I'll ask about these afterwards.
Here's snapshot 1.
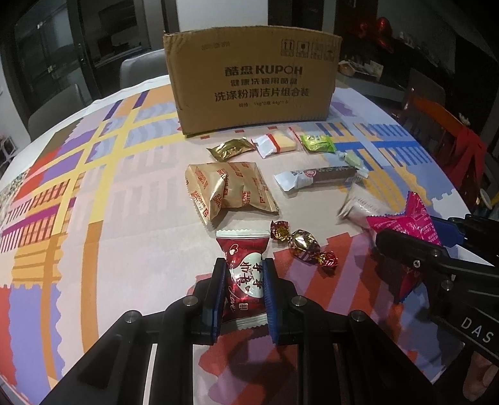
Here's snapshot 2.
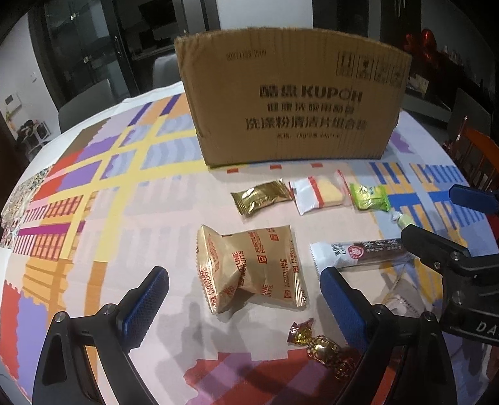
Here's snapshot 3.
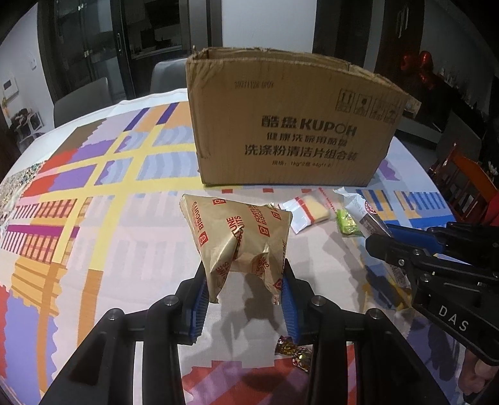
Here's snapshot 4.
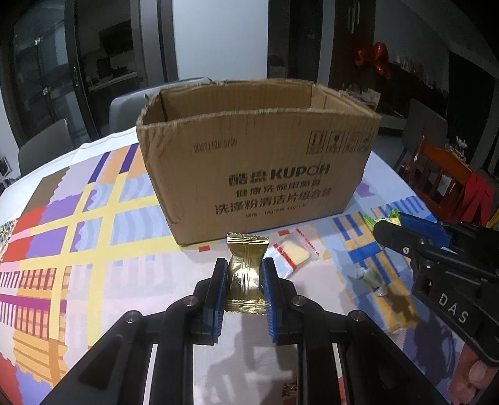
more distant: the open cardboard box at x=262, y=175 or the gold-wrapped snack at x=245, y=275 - The open cardboard box.
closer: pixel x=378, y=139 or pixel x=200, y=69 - Pixel x=200, y=69.
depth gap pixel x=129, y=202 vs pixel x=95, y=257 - 7.5 centimetres.
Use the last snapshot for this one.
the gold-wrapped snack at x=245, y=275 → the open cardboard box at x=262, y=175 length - 9.4 centimetres.
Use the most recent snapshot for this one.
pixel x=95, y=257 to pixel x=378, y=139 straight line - 299.9 centimetres.
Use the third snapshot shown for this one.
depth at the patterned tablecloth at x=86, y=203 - 22.2 centimetres.
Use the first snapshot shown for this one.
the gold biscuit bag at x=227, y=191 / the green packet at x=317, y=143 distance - 14.8 centimetres.
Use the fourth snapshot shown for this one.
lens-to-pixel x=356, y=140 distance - 17.0 centimetres.
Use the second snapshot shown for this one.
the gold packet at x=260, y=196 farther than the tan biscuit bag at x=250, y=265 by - 6.8 centimetres.
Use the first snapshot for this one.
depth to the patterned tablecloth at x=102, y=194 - 20.6 centimetres.
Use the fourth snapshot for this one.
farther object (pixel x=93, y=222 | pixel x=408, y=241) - Pixel x=93, y=222.
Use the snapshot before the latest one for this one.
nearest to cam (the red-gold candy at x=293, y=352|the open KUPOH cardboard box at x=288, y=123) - The red-gold candy.
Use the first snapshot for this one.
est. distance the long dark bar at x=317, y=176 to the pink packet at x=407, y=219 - 10.5 centimetres.
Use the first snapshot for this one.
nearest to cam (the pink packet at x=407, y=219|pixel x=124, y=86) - The pink packet at x=407, y=219.
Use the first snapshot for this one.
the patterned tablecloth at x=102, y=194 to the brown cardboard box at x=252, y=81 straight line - 24.2 centimetres.
